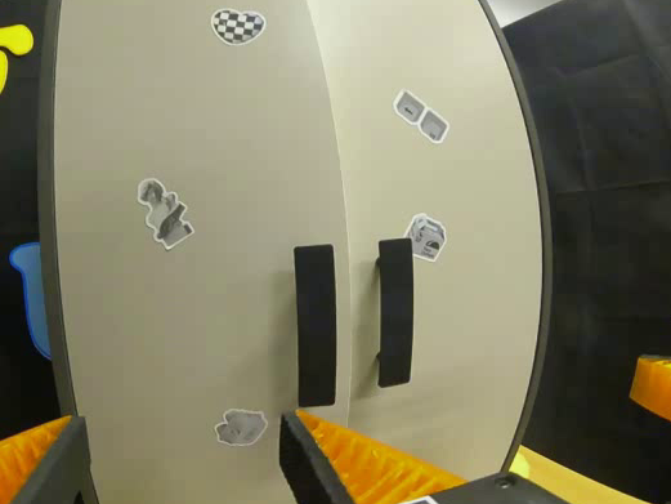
So how far away from us is pixel (299, 139) in this picture? Tell me briefly.
The depth is 34.3 centimetres.
Work out how far pixel (227, 284) is from the camera's viewpoint. Tell me briefly.
Estimated at 32.4 centimetres.
For this image, determine the depth of the beige two-door cabinet at (198, 299). Tell me briefly.
The beige two-door cabinet at (198, 299) sits about 31.8 centimetres away.
Nearer to camera: pixel (429, 496), or pixel (153, 126)? Tell me briefly.
Pixel (429, 496) is nearer the lens.
Work out how far pixel (125, 380) is from the camera's viewpoint. Tell me briefly.
Approximately 30.4 centimetres.
